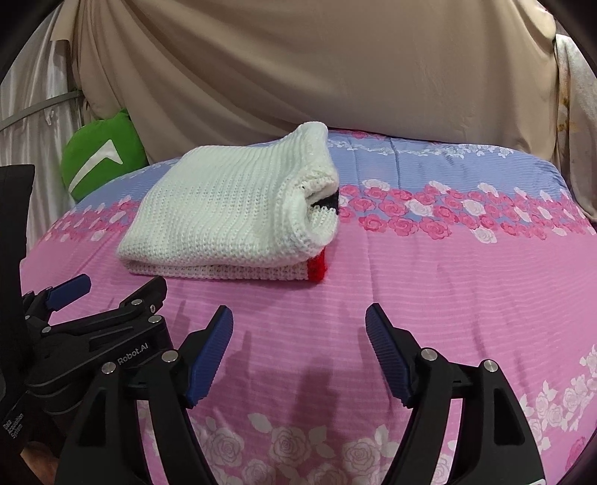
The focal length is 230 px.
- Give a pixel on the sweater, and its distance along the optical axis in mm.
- (231, 216), 183 mm
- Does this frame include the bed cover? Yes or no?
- yes
